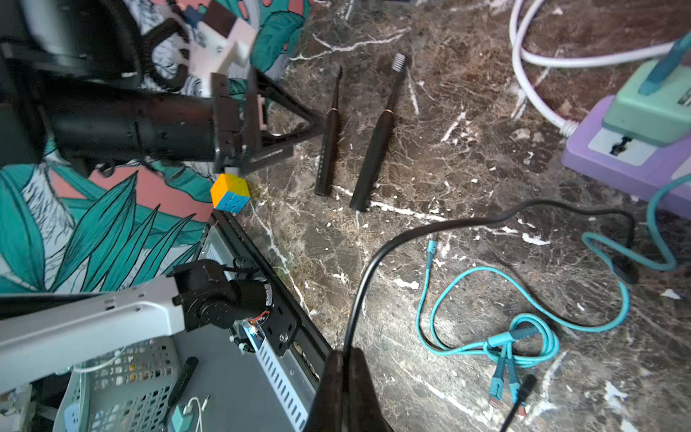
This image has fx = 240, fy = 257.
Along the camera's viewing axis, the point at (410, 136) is 33 cm out.
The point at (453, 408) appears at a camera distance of 25 cm.
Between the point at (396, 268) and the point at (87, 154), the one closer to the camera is the point at (87, 154).
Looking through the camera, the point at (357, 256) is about 35 cm away.
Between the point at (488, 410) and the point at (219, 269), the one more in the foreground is the point at (488, 410).
